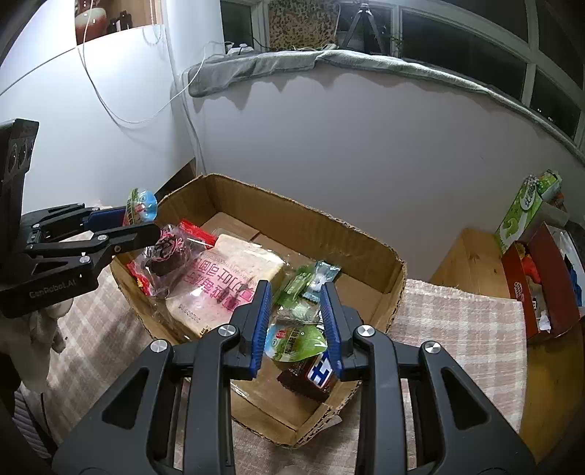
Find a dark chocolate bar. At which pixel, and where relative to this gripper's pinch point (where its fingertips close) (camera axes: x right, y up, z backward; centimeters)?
[314,373], offset (1.5, -6.7, -1.1)

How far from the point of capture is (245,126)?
1.979 feet

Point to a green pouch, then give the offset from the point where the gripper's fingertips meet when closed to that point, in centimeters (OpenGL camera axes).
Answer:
(296,344), offset (0.1, -4.8, -2.3)

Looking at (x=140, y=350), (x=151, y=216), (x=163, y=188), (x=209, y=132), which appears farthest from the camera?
(x=163, y=188)

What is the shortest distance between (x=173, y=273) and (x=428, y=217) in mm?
691

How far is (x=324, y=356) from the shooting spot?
149mm

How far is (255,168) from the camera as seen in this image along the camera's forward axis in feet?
2.293

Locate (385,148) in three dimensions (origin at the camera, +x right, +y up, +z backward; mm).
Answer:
(238, 212, -520)

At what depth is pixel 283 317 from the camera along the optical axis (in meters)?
0.182

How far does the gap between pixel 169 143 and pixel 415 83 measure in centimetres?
71.6

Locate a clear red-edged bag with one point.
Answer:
(168, 252)

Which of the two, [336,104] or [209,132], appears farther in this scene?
[209,132]

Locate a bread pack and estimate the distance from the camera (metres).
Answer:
(234,278), 0.190 metres

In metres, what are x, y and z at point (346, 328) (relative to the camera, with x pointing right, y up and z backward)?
(0.021, -0.038, -0.080)

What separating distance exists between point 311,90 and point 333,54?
11.3 cm

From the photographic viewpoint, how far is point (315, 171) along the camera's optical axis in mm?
640

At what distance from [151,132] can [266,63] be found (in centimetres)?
37.9

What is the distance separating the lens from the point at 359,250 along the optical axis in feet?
0.648

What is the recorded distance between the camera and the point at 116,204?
0.465 meters

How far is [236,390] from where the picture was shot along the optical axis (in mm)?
148

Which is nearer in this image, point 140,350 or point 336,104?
point 140,350
